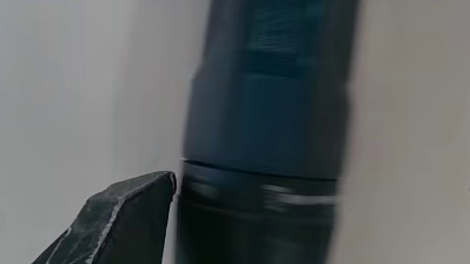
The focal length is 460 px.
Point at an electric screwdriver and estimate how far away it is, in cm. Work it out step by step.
Pixel: (267, 109)
Edges: (191, 100), (348, 119)
Size in pixels = sqrt((348 - 191)^2 + (119 - 100)^2) = 158 px
Physical size ≈ 3.3 cm
Depth = focal length * physical size / size in pixels = 460 * 3.3 / 158 = 9.6 cm
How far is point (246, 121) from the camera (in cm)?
8.9
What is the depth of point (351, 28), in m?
0.09
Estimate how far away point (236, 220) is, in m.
0.09
